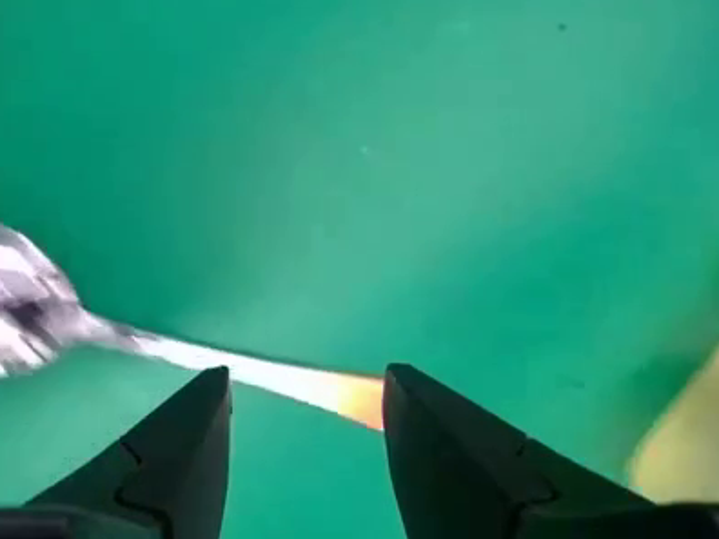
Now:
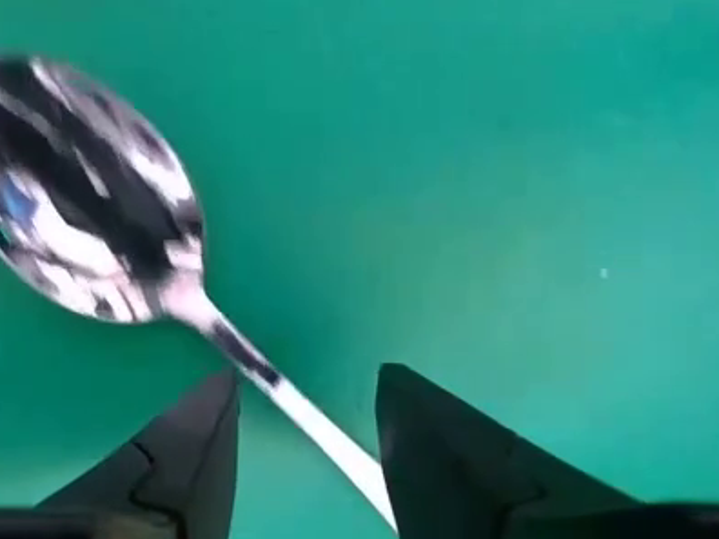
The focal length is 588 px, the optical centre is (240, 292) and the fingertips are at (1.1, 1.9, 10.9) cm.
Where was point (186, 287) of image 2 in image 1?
[76, 316]
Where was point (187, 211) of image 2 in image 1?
[47, 270]
